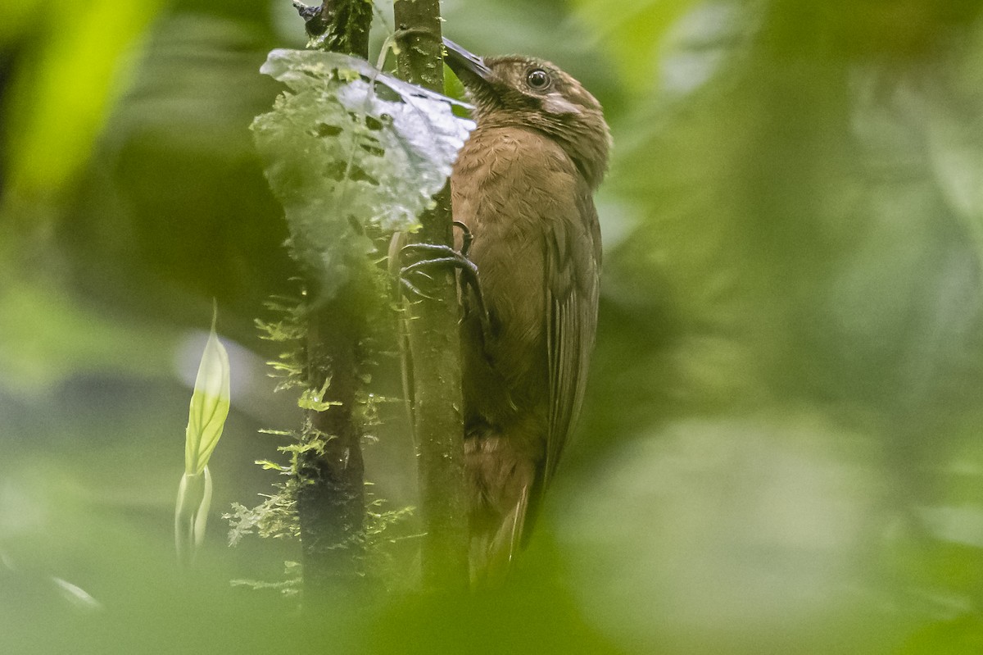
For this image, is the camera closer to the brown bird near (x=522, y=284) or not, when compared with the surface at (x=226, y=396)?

No.

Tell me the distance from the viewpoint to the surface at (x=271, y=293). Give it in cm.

28.4 centimeters or so.

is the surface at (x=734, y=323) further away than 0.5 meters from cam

No.

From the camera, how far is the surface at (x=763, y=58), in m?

0.321 meters, roughly.

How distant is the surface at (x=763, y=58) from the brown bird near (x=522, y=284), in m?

Looks like 0.141 meters.

